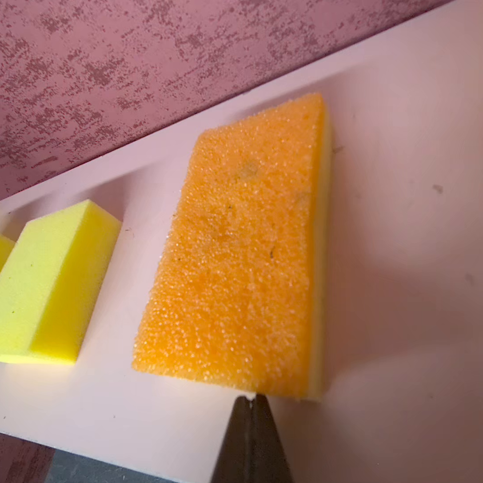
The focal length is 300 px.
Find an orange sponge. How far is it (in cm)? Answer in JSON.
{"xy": [240, 261], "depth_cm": 11.0}
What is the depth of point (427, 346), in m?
0.09
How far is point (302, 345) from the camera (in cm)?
8.7
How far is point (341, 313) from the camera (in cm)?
10.5
